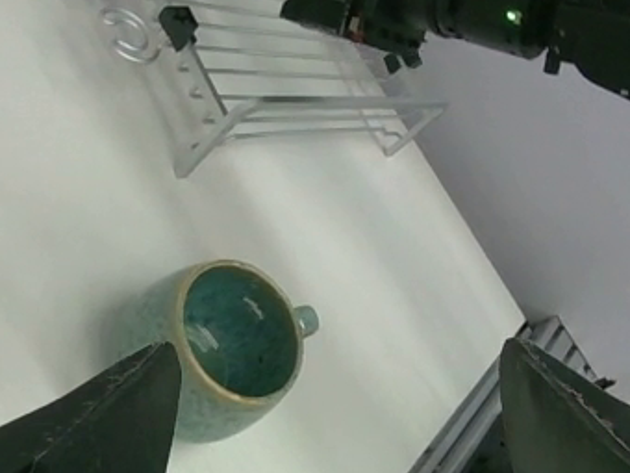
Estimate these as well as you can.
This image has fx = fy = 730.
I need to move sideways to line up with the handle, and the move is 1.9 cm to the left.
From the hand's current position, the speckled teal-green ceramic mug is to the left.
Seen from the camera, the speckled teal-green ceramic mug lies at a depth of 47.5 cm.
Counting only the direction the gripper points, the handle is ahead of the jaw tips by 20.9 cm.
